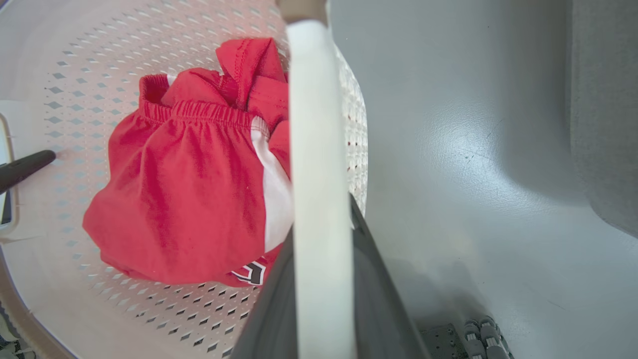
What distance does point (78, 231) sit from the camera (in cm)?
21.3

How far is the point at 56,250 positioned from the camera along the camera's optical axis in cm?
19.5

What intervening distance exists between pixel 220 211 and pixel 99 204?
0.095 metres

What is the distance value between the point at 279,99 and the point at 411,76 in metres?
0.100

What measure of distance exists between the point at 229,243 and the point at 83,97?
0.611 feet

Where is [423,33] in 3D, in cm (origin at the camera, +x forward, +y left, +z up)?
(17.5, -7.6, 10.6)

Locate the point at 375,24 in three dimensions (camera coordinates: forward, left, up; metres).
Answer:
(0.184, -0.043, 0.118)

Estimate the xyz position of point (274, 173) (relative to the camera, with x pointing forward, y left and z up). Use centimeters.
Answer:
(15.4, 2.8, 0.4)

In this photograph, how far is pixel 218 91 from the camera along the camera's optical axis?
166mm

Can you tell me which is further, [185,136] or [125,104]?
[125,104]

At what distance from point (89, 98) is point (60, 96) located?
0.065ft

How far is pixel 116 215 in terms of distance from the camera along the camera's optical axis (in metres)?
0.160

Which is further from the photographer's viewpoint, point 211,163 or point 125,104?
point 125,104

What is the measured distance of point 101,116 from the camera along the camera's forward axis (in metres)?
0.212

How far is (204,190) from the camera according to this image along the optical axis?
15.1 centimetres

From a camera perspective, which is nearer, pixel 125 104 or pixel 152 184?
pixel 152 184

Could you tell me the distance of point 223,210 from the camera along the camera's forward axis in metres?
0.151

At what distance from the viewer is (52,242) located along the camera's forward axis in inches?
7.70

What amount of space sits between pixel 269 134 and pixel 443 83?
0.425 ft

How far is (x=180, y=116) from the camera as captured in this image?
16.1cm

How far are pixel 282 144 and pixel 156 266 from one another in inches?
4.59
